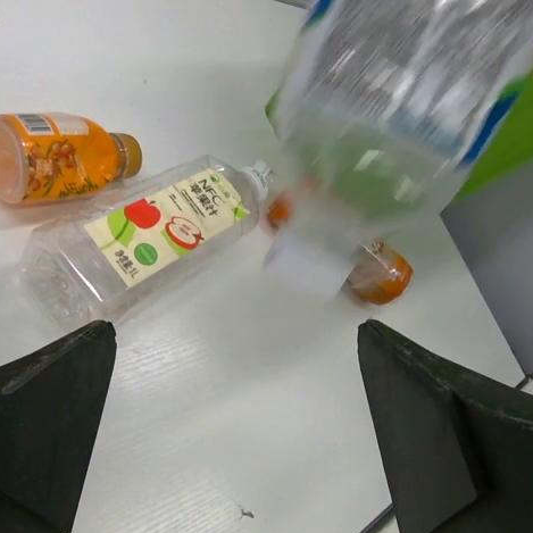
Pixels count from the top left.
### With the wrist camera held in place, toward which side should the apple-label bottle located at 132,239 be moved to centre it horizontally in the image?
right

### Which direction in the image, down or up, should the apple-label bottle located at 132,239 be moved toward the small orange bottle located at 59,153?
up

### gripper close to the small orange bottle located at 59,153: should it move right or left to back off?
right

